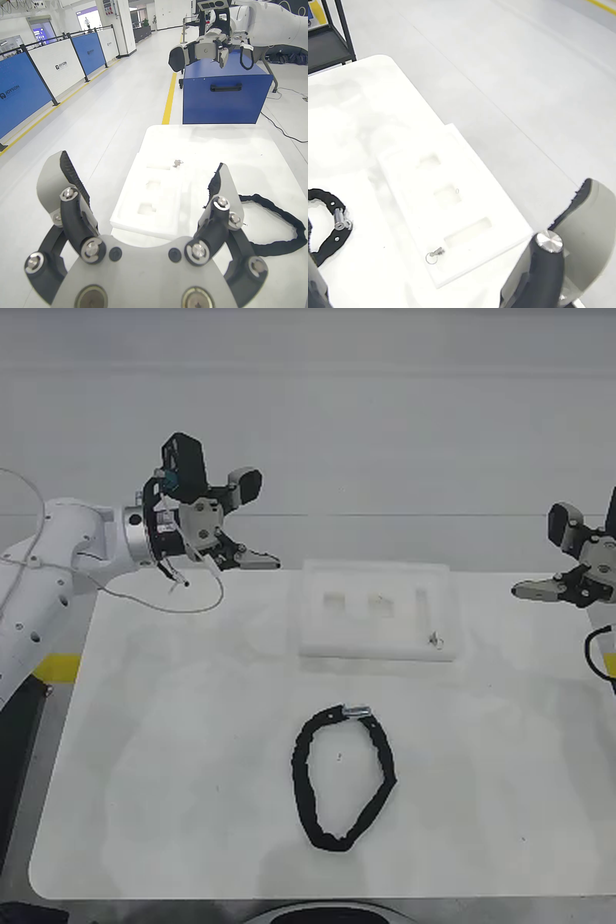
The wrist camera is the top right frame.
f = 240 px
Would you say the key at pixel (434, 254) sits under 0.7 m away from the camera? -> Yep
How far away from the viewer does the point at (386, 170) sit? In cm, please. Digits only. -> 50
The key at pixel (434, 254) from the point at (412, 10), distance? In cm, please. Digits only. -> 234
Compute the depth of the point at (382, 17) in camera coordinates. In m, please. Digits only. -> 2.08
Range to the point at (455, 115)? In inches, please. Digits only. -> 60
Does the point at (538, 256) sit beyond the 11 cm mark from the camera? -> Nope
